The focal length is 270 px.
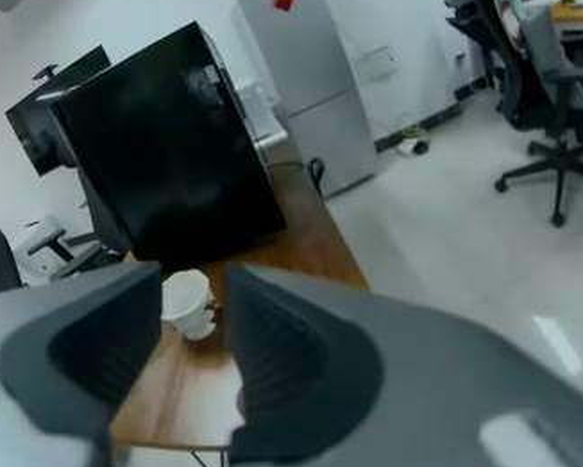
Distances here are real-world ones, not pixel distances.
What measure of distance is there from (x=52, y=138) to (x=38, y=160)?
28.7 centimetres

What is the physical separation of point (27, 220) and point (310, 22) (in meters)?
3.57

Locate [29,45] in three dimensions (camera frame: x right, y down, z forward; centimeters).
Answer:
(-231.5, -157.6, 122.5)

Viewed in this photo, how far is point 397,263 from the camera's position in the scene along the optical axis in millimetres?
1421

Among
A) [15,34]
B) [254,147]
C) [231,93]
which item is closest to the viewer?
[231,93]

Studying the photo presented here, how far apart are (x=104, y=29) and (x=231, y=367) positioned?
96.33 inches

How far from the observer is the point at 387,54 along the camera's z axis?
179.9 centimetres

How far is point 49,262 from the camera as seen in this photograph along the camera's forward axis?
2126mm

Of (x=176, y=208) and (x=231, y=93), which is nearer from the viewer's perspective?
(x=231, y=93)

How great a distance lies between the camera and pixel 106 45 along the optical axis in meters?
1.44

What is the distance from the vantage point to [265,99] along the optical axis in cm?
109.2

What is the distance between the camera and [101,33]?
53.92 inches

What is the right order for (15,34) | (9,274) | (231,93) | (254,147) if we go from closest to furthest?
(231,93), (254,147), (9,274), (15,34)

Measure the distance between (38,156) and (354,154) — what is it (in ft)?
8.46

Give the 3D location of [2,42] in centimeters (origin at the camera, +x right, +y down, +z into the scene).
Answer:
(-270.1, -166.4, 110.4)

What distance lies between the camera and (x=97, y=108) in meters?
0.38

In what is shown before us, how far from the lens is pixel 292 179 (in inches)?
32.59

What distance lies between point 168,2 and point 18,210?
2.95m

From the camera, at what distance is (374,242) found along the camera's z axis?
5.190ft

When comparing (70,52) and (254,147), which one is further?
(70,52)

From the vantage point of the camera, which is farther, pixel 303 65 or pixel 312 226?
pixel 303 65

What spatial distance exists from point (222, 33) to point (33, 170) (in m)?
2.46

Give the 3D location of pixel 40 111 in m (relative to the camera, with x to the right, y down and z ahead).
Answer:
(-1.952, -0.840, 1.344)
